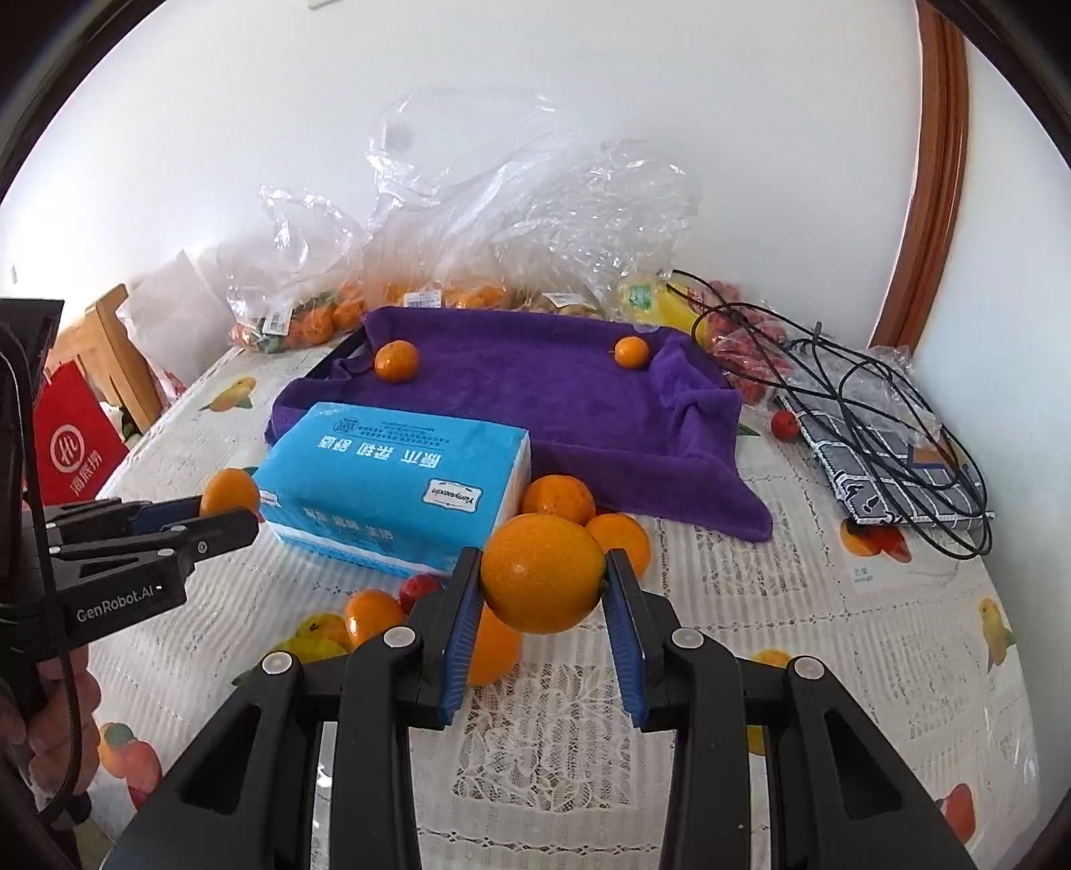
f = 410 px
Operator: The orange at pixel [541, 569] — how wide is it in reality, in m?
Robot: The physical width of the orange at pixel [541, 569] comes out to 0.032 m.
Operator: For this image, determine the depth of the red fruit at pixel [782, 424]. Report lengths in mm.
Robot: From the viewpoint of this photo, the red fruit at pixel [782, 424] is 318 mm away.
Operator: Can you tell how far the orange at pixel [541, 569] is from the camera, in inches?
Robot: Measured from the camera, the orange at pixel [541, 569] is 4.0 in away.
